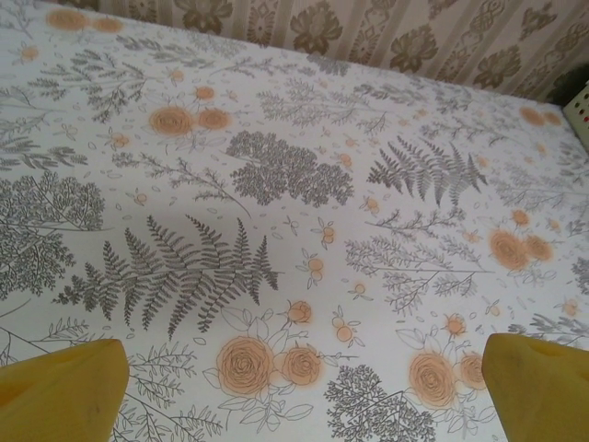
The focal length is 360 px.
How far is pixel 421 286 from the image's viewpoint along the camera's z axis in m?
0.32

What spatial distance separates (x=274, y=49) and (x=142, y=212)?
11.11 inches

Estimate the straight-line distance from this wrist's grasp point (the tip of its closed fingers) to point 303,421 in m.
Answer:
0.18

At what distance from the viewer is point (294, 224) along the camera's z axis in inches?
12.70

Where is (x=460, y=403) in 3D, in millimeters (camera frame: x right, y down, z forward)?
(126, 141, 274)

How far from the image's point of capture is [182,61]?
0.40m

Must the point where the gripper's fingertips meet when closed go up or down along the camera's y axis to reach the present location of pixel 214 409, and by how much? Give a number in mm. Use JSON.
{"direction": "down", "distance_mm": 88}

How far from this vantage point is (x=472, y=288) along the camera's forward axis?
33.4cm

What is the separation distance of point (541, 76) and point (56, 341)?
0.69 m

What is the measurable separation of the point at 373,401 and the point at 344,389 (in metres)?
0.02

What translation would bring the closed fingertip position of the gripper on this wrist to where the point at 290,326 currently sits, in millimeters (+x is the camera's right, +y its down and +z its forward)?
(-7, 46, 180)

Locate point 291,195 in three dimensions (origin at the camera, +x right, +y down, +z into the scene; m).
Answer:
(-0.006, -0.024, 0.339)

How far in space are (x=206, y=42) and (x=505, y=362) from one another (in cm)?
44.9

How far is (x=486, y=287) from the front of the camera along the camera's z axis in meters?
0.34

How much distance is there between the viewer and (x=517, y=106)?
0.53m

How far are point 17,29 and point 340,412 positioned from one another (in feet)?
1.55

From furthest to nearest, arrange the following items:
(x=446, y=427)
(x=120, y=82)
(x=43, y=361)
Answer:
1. (x=120, y=82)
2. (x=446, y=427)
3. (x=43, y=361)

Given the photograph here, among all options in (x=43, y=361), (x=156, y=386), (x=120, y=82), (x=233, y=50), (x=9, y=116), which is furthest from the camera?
(x=233, y=50)

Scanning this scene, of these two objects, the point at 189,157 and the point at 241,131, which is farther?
the point at 241,131

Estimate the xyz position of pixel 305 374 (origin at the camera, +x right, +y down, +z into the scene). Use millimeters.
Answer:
(5, 110, 258)

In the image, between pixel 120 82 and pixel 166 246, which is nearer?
pixel 166 246

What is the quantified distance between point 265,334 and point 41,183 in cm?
21.5

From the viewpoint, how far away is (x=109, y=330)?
24.2 cm

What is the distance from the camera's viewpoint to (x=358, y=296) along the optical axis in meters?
0.30

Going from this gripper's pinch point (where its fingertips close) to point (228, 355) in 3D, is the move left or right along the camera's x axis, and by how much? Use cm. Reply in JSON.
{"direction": "left", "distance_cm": 5.0}

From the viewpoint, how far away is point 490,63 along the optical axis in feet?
1.70

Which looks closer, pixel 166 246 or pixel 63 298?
pixel 63 298
